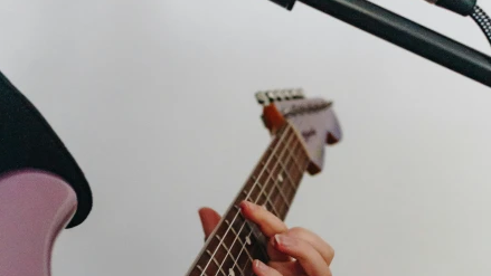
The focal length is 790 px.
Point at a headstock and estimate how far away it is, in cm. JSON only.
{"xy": [303, 121], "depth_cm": 69.6}
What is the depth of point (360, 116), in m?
0.796
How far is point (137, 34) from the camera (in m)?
0.738
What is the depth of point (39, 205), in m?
0.455
